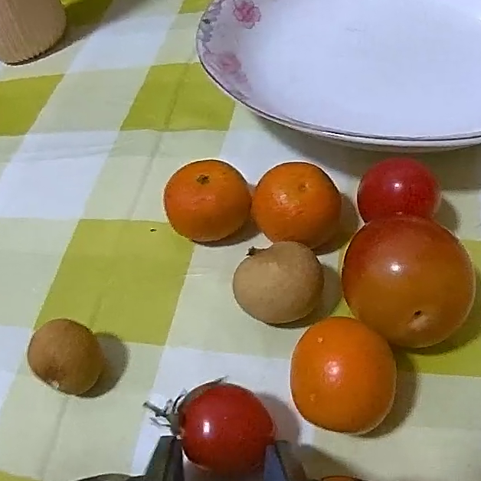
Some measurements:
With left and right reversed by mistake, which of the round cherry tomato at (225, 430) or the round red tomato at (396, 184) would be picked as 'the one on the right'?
the round cherry tomato

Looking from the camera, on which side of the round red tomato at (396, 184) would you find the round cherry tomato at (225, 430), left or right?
left

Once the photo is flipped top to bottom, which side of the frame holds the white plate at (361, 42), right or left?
right

